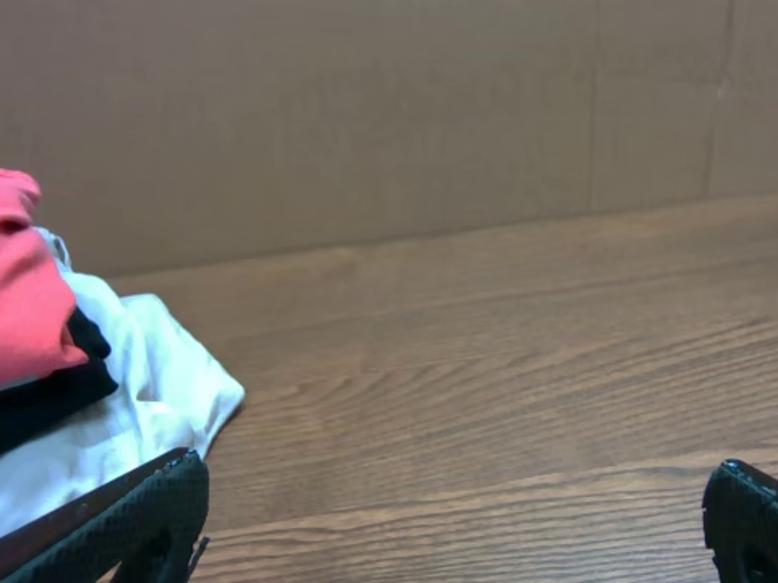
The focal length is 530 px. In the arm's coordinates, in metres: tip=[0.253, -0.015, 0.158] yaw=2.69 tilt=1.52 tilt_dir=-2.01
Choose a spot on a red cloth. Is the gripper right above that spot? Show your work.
Red cloth: pixel (7, 293)
Where the gripper would land: below the image
Error right in the image ≈ -0.211 m
Error up in the image ≈ 0.140 m
Image right, in the arm's axes = (cos(yaw), sin(yaw)) = (cos(2.69), sin(2.69)) = (-0.900, 0.436)
Image up, in the arm's axes = (-sin(yaw), cos(yaw)) = (-0.436, -0.900)
Move = error right * image right + error up * image up = -0.211 * (-0.900, 0.436) + 0.140 * (-0.436, -0.900) = (0.129, -0.218) m
Target = tip + move = (0.253, -0.015) + (0.129, -0.218) = (0.382, -0.233) m
Length of the move = sqrt(0.129^2 + (-0.218)^2) = 0.253 m
Lined up (within 0.02 m)? 0.253 >= 0.02, so no
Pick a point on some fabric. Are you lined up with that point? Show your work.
Fabric: pixel (175, 399)
Where the gripper would land: below the image
Error right in the image ≈ -0.196 m
Error up in the image ≈ 0.193 m
Image right, in the arm's axes = (cos(yaw), sin(yaw)) = (cos(2.69), sin(2.69)) = (-0.900, 0.436)
Image up, in the arm's axes = (-sin(yaw), cos(yaw)) = (-0.436, -0.900)
Move = error right * image right + error up * image up = -0.196 * (-0.900, 0.436) + 0.193 * (-0.436, -0.900) = (0.092, -0.259) m
Target = tip + move = (0.253, -0.015) + (0.092, -0.259) = (0.345, -0.274) m
Length of the move = sqrt(0.092^2 + (-0.259)^2) = 0.275 m
Lined up (within 0.02 m)? 0.275 >= 0.02, so no
